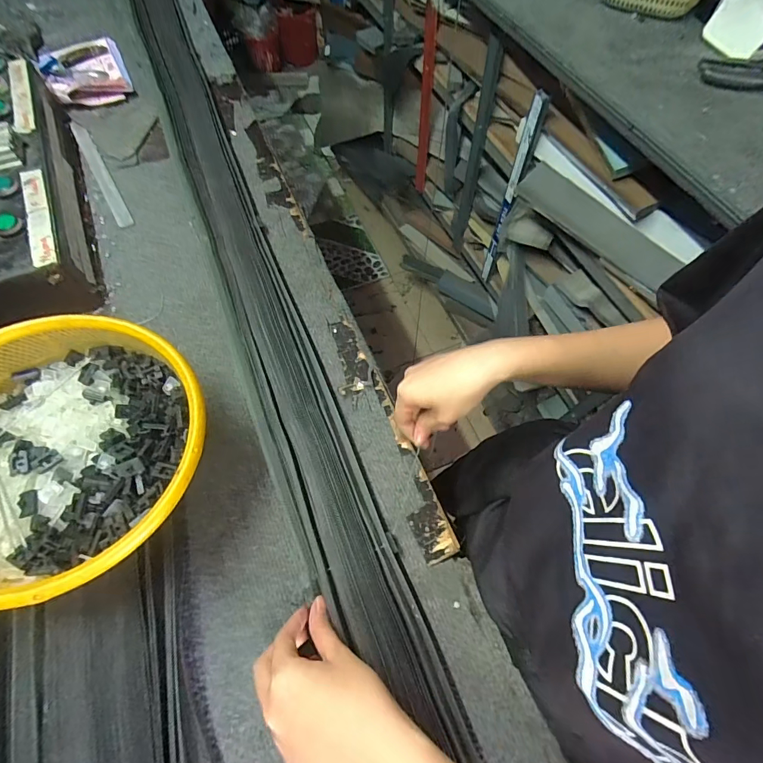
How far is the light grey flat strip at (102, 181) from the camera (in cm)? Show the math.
Endpoints: (74, 121), (128, 227)
Actual size ≈ 18.4 cm
Apparent size = √((128 - 74)² + (227 - 121)²) = 119 px
Focal length ≈ 420 px
Distance from the camera = focal length × actual size / apparent size = 420 × 18.4 / 119 = 64.9 cm
